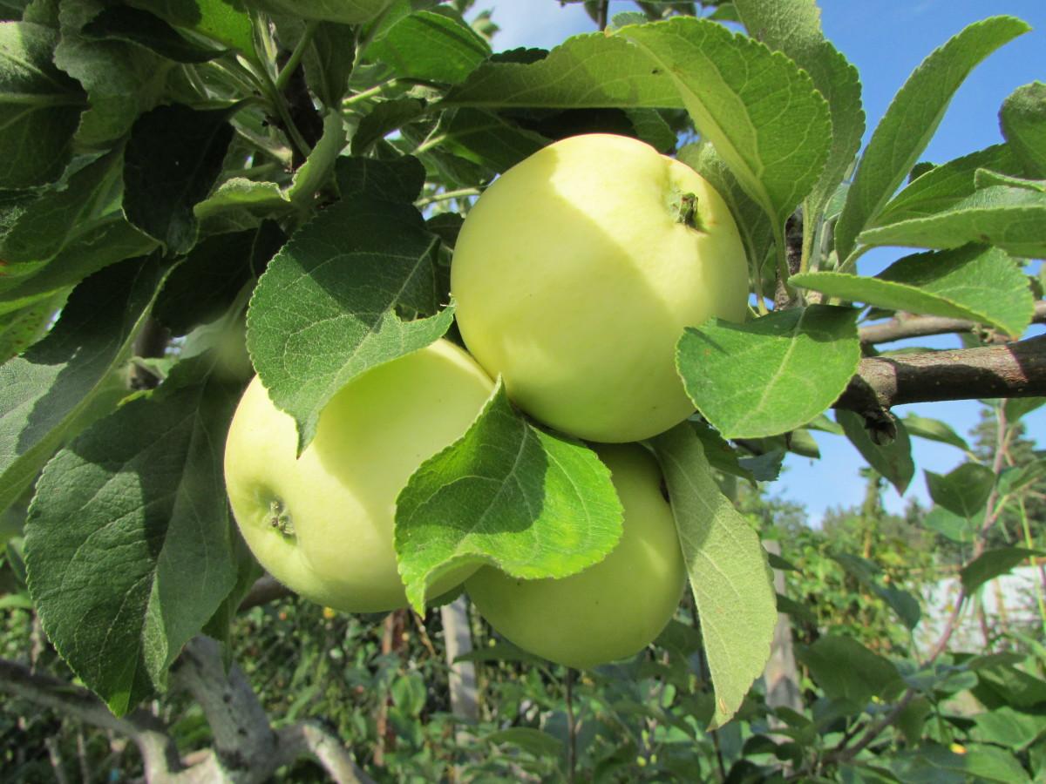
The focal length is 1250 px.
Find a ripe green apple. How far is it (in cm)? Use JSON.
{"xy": [595, 282], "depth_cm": 27.9}
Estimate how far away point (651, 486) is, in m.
0.320
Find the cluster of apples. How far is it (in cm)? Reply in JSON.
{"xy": [560, 360], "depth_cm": 28.3}
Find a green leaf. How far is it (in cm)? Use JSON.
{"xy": [136, 535], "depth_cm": 31.8}
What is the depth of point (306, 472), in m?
0.285
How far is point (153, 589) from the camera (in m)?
0.315
